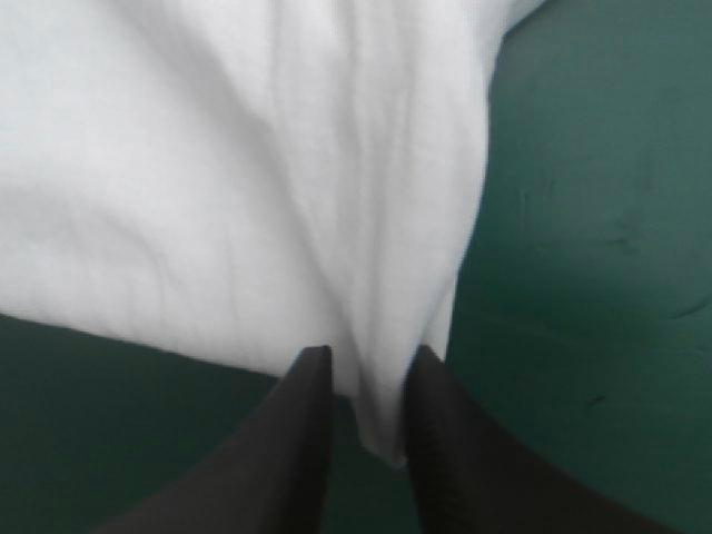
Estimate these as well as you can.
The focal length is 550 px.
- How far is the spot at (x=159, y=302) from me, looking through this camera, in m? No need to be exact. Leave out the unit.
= 0.15
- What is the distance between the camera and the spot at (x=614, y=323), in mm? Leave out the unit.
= 133
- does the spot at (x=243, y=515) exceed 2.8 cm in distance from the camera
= yes
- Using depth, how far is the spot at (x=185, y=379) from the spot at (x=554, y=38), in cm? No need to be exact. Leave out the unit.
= 13
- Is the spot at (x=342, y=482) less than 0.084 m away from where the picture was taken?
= no
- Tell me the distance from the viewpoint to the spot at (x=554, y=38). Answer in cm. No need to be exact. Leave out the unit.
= 12
